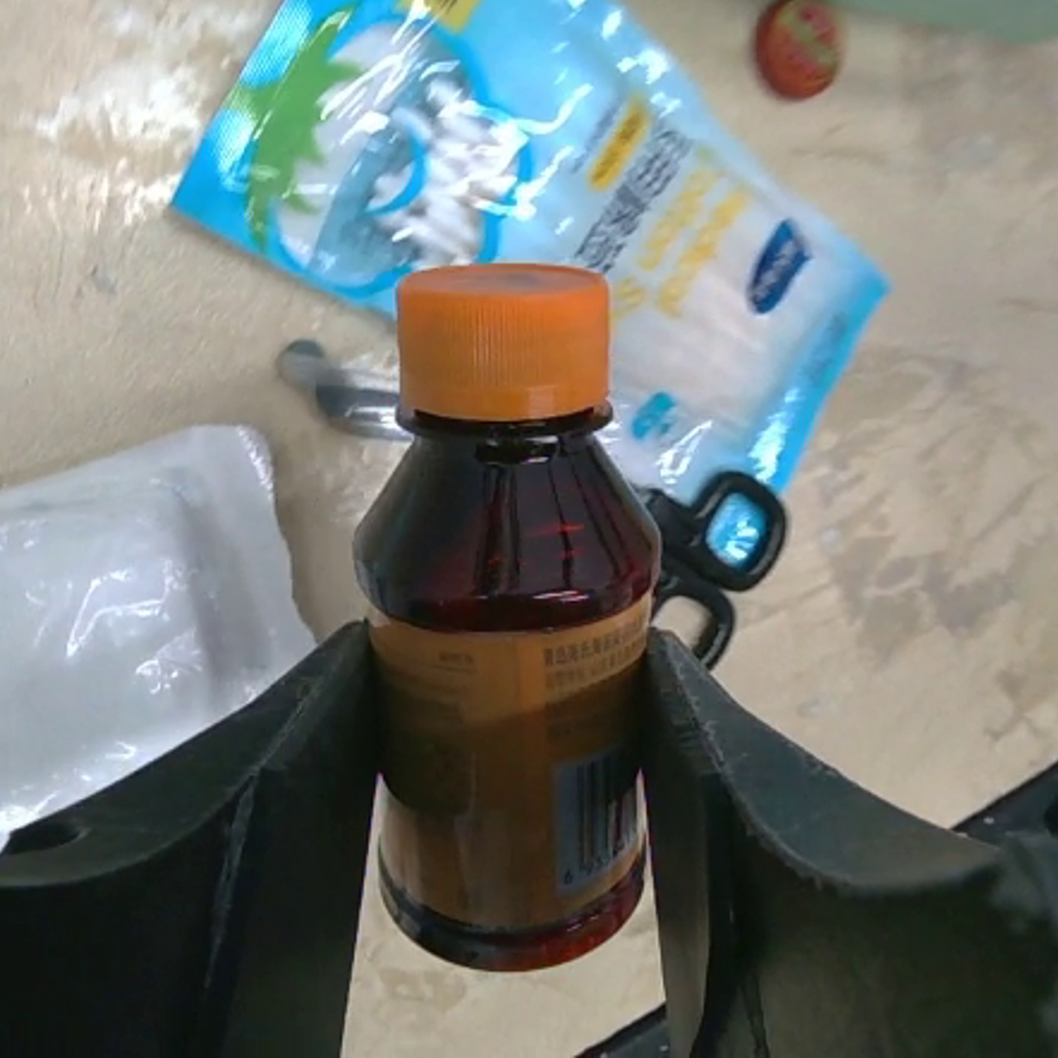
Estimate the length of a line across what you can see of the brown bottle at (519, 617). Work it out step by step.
True size ≈ 3.7 cm
Endpoints: (372, 617), (647, 617)
Size in the image = 647 - 372 = 275 px
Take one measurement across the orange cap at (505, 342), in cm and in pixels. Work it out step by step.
True size ≈ 2.7 cm
Endpoints: (400, 342), (609, 342)
Size in the image = 609 - 400 = 209 px
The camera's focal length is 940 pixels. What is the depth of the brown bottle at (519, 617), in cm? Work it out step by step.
Distance = focal length × true size / size in the image = 940 × 3.7 / 275 = 12.6 cm
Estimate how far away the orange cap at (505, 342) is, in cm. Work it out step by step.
Distance = focal length × true size / size in the image = 940 × 2.7 / 209 = 12.1 cm
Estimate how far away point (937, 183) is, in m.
0.283
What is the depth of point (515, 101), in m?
0.200
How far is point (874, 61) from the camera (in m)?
0.265
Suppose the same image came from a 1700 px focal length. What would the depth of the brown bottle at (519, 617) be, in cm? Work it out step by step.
Distance = focal length × true size / size in the image = 1700 × 3.7 / 275 = 22.9 cm
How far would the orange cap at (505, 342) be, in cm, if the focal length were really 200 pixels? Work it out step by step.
Distance = focal length × true size / size in the image = 200 × 2.7 / 209 = 2.6 cm
